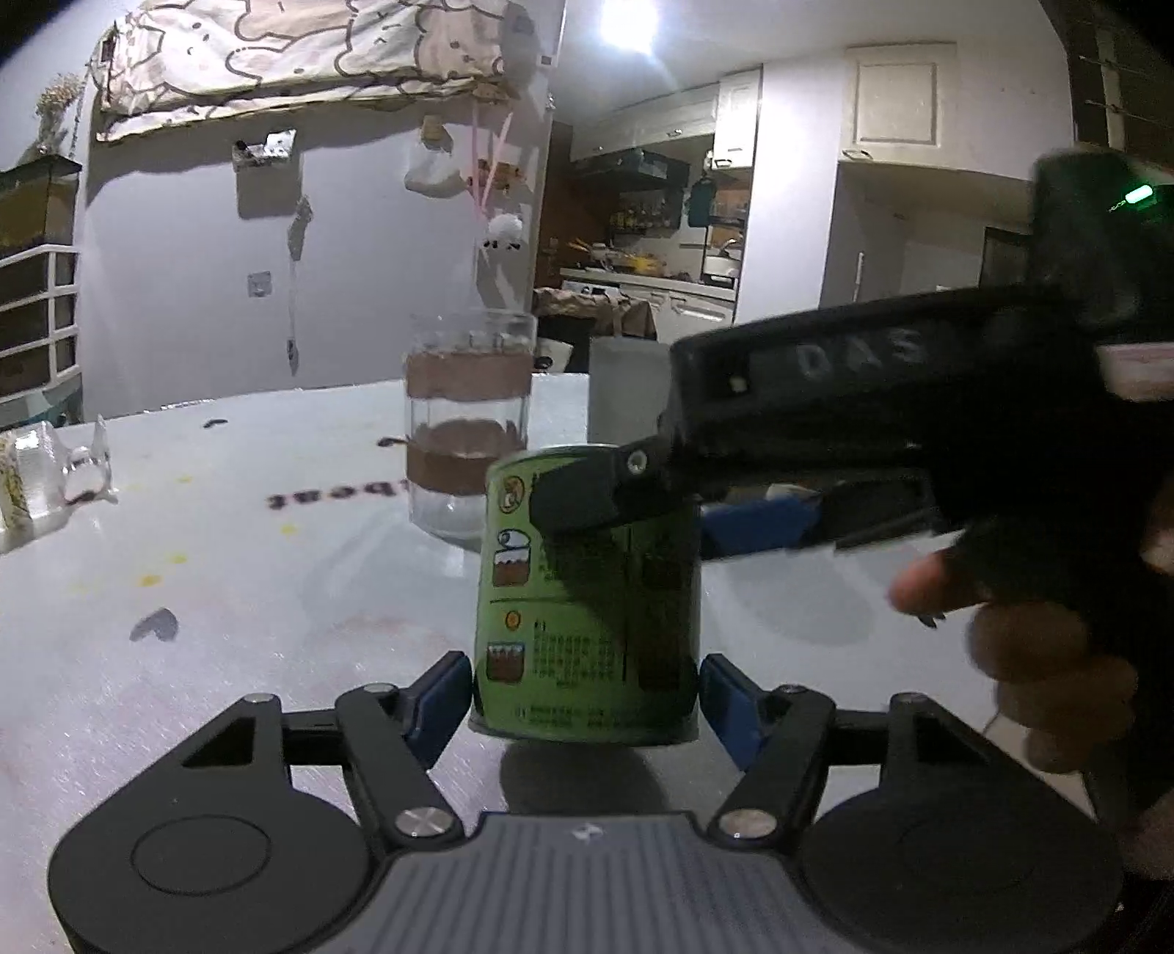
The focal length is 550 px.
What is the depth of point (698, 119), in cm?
199.1
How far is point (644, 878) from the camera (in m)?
0.052
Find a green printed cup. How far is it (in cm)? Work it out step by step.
Pixel: (587, 595)
Edge pixels: (478, 591), (699, 598)
Size in the image = √((699 - 478)² + (598 - 591)²) = 221 px
True size ≈ 5.9 cm
Distance = focal length × true size / size in the image = 550 × 5.9 / 221 = 14.7 cm
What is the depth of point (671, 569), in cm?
13.9
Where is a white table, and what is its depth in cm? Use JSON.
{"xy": [257, 587], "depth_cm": 24.8}
